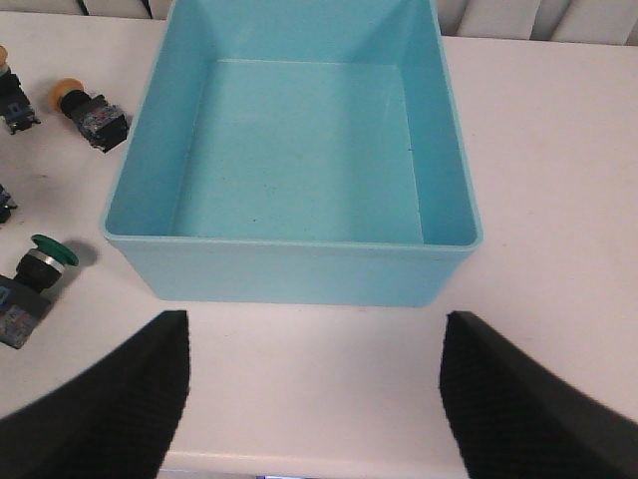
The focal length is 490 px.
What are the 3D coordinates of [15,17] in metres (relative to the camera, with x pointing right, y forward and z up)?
(-0.350, 0.576, 0.245)

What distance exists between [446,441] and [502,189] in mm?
234

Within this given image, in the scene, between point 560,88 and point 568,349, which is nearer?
point 568,349

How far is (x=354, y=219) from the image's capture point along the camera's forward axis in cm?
43.1

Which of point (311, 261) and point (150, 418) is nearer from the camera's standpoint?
point (150, 418)

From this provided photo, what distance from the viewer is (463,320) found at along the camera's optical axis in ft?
0.351

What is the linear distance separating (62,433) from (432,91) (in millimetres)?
409

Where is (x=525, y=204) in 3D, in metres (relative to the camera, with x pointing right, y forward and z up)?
(0.191, 0.449, 0.022)

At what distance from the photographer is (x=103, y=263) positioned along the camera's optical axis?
15.70 inches

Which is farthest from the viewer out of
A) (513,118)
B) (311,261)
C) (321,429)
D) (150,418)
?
(513,118)

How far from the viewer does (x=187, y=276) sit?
0.338 m

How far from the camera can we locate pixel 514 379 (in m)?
0.083

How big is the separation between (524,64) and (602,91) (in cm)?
8.6

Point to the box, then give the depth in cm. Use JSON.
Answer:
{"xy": [289, 264], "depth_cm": 32.1}

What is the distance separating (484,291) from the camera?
0.399m

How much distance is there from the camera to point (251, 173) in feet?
1.493

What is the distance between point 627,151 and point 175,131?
0.436 meters

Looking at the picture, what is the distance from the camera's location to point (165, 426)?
0.326ft
